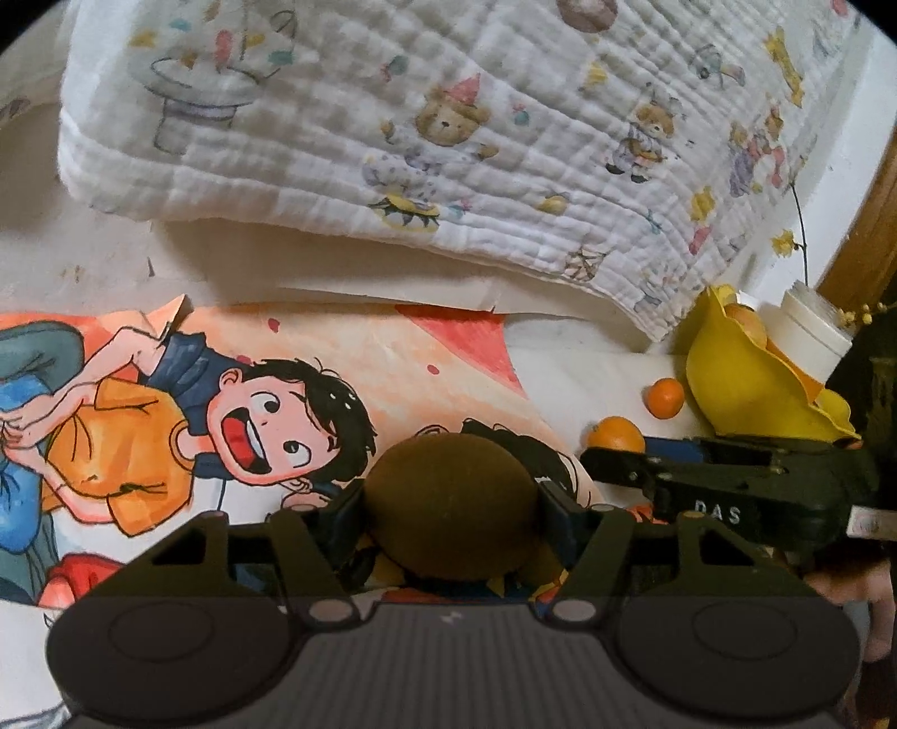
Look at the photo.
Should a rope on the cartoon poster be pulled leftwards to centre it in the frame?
no
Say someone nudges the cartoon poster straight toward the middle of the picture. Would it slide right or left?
right
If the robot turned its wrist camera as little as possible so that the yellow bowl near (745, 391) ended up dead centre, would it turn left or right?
right
